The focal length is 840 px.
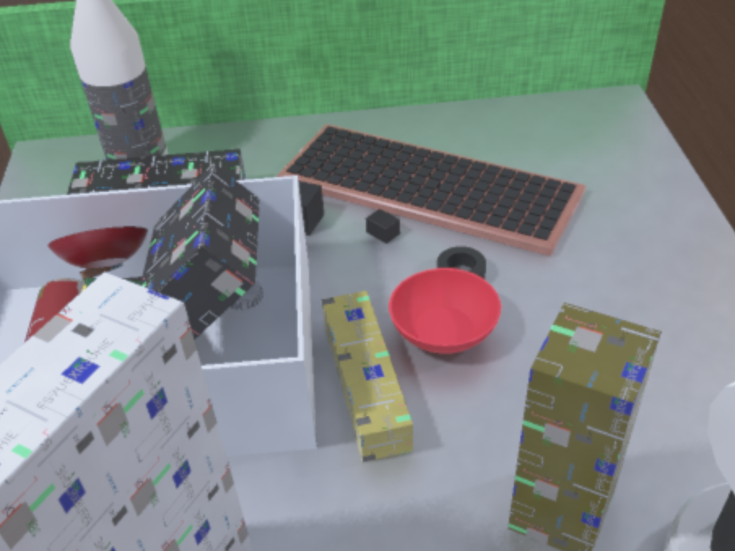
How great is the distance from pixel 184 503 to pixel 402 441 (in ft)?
0.798

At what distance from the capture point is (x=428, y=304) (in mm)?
884

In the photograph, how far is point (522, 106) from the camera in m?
1.182

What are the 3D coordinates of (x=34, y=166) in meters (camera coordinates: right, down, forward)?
(-0.442, -0.144, 1.126)

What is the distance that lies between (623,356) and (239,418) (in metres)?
0.334

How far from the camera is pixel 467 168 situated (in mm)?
1052

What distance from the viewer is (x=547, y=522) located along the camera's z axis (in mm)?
655

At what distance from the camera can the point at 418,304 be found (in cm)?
88.1

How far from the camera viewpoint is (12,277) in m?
0.927

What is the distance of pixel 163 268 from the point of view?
75.5cm

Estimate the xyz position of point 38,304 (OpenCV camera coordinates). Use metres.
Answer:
(-0.326, 0.029, 0.830)

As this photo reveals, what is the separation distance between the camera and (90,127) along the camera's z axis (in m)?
1.170

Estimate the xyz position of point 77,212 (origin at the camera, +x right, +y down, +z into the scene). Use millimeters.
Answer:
(-302, -65, 877)

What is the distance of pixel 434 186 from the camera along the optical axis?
3.358 feet
